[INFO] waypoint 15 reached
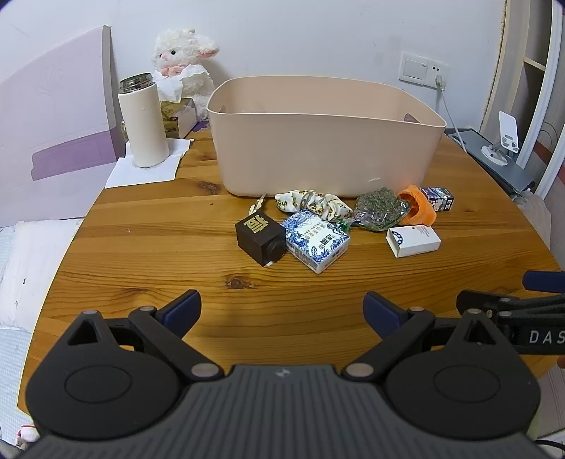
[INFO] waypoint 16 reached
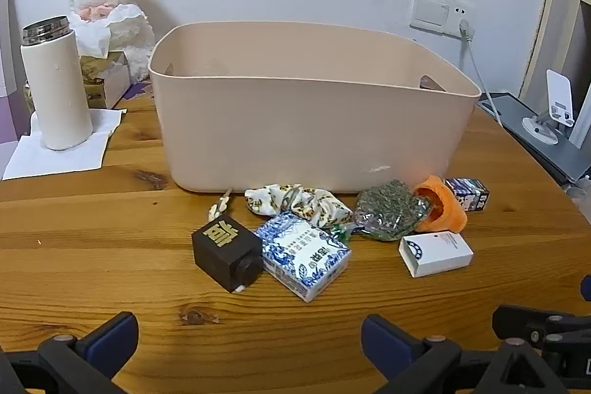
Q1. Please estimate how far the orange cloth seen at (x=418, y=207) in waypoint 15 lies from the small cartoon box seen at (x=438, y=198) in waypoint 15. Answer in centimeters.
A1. About 5.9 centimetres apart.

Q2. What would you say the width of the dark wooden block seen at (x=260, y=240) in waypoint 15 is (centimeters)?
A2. Approximately 5.2 centimetres.

